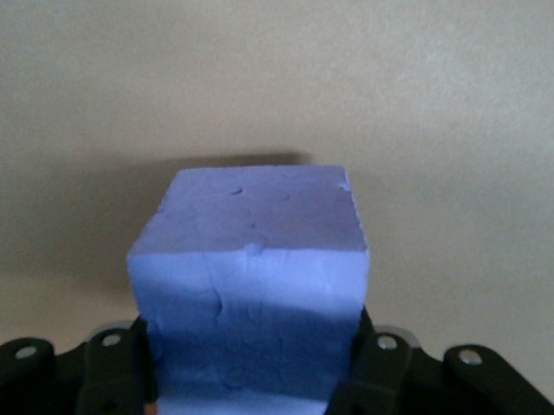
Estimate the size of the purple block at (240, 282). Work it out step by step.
Real span ≈ 5.9 cm
Edge pixels: (132, 282), (366, 282)
Span in pixels = 366 - 132 = 234 px
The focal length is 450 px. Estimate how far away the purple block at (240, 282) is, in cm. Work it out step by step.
Distance from the camera = focal length * real span / span in pixels = 450 * 5.9 / 234 = 11.3 cm
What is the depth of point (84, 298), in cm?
18.1
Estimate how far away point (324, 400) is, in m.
0.126
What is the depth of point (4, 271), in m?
0.174
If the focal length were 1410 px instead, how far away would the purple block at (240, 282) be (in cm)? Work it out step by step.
Distance from the camera = focal length * real span / span in pixels = 1410 * 5.9 / 234 = 35.6 cm
